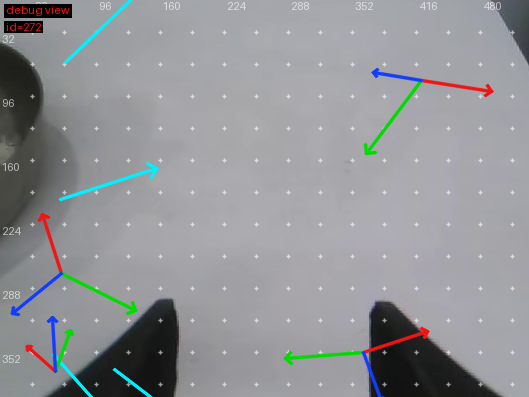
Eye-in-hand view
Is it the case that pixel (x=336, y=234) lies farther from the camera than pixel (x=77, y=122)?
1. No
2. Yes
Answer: 1. No
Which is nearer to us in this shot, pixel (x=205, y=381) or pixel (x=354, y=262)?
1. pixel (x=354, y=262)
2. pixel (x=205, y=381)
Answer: 2. pixel (x=205, y=381)
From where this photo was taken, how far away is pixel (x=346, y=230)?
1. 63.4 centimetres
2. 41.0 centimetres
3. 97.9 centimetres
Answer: 2. 41.0 centimetres
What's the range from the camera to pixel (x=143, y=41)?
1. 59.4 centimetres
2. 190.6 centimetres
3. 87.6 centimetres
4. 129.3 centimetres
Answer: 1. 59.4 centimetres
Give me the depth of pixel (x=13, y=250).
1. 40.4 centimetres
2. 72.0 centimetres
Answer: 1. 40.4 centimetres
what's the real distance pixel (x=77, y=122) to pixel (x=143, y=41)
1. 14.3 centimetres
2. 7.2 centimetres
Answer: 1. 14.3 centimetres
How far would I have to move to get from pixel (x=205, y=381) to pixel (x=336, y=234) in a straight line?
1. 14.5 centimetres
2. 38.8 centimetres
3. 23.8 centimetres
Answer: 1. 14.5 centimetres
